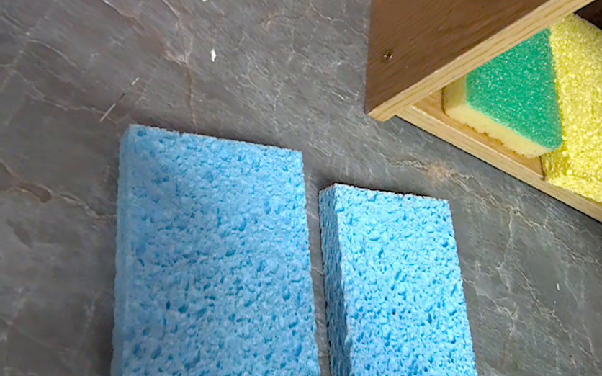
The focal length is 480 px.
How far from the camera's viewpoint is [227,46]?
0.733ft

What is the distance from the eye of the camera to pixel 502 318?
283 mm

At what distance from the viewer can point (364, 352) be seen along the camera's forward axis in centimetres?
20.5

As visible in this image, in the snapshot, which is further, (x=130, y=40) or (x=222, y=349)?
(x=130, y=40)

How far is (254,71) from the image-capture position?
229mm

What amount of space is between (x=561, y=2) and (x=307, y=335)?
0.489 feet

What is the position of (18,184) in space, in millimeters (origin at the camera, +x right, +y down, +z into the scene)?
(-97, -1, 157)

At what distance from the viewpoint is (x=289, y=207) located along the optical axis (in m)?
0.201

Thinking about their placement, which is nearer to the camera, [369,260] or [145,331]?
[145,331]

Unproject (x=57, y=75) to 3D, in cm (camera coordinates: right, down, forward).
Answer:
(-9.3, -4.0, 17.4)

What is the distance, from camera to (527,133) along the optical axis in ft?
0.898

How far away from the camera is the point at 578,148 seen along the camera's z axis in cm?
30.2

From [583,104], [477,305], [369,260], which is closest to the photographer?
[369,260]

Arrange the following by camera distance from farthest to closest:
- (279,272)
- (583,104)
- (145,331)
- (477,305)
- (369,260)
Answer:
(583,104) > (477,305) > (369,260) > (279,272) > (145,331)

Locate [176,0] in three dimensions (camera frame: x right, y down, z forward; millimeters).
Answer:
(-57, -80, 214)

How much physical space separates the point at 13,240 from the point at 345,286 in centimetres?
12.7

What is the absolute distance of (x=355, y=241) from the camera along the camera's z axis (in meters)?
0.218

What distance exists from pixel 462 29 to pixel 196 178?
0.135 metres

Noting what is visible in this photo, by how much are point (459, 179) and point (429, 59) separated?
0.276ft

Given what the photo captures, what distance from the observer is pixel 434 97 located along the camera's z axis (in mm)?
265

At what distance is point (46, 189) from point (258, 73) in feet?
0.358

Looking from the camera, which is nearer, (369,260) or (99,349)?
(99,349)

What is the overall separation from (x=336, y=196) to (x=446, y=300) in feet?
0.242
